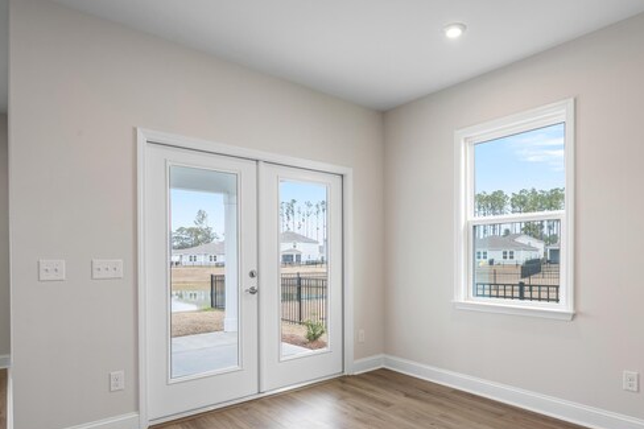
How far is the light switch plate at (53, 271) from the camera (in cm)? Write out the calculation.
Edge pixels: (38, 270), (65, 270)
Physical span: about 17.4 cm
Apparent span = 65 - 38 = 27 px
Focal length: about 410 px
Depth = focal length * physical span / apparent span = 410 * 17.4 / 27 = 264.2 cm
